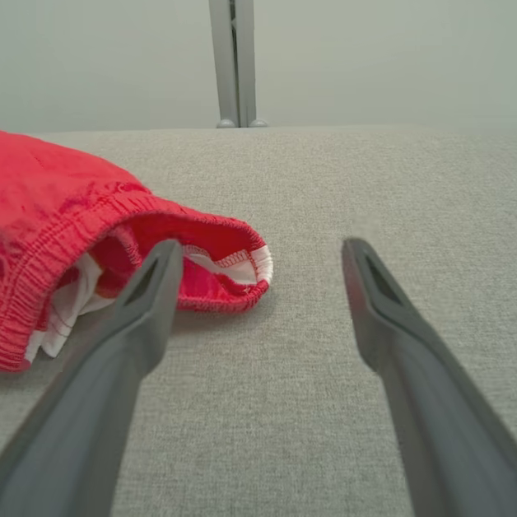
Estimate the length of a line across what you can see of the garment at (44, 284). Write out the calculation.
Real size ≈ 11.2 cm
Edges: (18, 371), (86, 152)
Size in the image = sqrt((86 - 18)^2 + (371 - 152)^2) = 229 px
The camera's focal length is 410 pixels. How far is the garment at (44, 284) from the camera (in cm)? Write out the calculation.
Distance from the camera = focal length * real size / size in the image = 410 * 11.2 / 229 = 20.1 cm
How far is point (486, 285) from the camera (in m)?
0.244
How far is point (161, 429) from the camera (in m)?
0.185
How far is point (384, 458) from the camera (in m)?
0.173
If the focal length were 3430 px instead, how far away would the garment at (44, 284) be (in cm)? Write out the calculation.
Distance from the camera = focal length * real size / size in the image = 3430 * 11.2 / 229 = 167.8 cm
